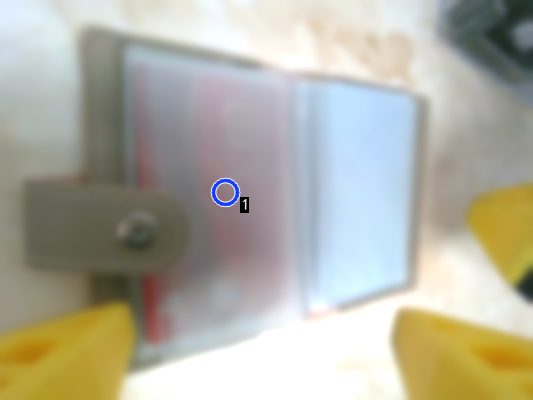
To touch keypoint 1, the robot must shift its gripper one centimetre to the left, three centimetres up and three centimetres forward.
